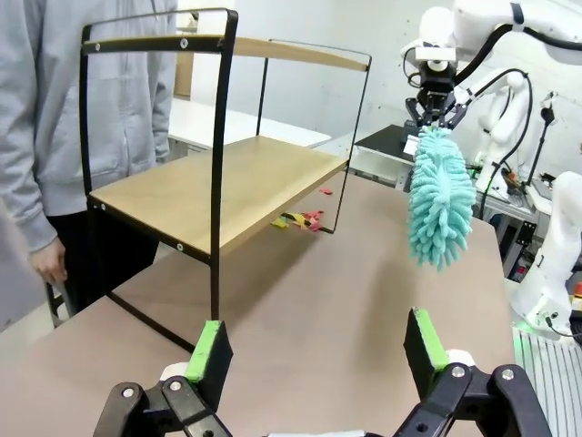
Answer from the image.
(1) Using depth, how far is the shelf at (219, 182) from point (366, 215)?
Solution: around 577 millimeters
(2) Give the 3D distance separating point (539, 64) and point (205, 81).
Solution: around 2981 millimeters
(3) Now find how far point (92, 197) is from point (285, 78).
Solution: around 2363 millimeters
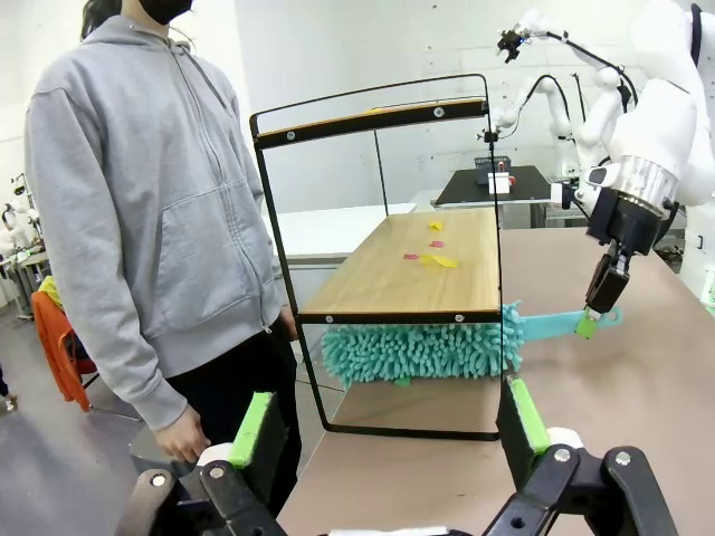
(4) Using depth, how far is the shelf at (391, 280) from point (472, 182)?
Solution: around 1999 millimeters
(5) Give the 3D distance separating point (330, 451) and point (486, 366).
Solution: around 227 millimeters
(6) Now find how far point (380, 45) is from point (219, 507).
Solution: around 3476 millimeters
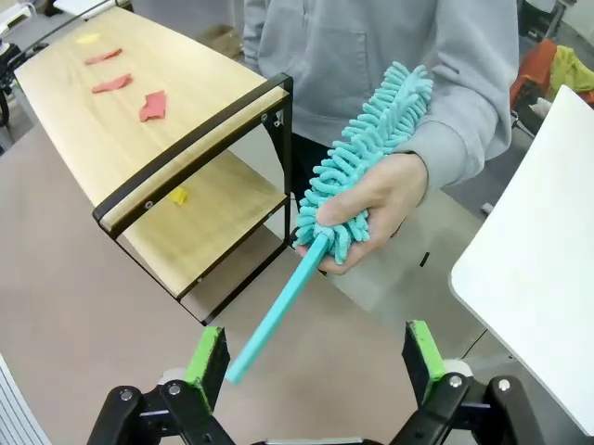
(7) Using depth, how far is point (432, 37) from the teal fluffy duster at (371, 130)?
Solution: around 274 millimeters
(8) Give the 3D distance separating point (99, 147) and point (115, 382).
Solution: around 420 millimeters
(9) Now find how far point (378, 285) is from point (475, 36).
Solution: around 1238 millimeters
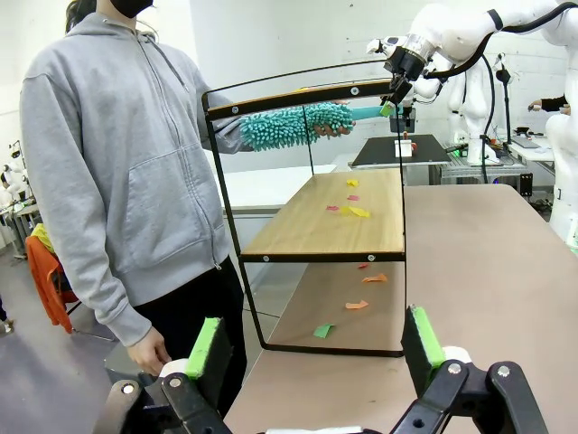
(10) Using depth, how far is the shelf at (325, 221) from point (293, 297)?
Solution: around 183 millimeters
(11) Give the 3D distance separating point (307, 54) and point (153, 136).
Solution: around 2968 millimeters
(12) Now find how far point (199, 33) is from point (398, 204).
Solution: around 1868 millimeters
